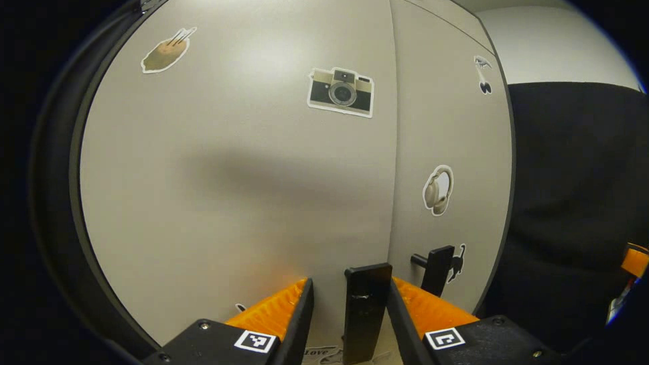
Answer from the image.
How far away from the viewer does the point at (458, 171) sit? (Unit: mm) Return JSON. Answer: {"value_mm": 185}
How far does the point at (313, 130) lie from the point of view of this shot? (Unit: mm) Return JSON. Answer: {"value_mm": 130}
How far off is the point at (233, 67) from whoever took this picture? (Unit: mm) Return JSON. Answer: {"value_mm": 109}
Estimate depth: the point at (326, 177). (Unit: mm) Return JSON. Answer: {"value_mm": 135}
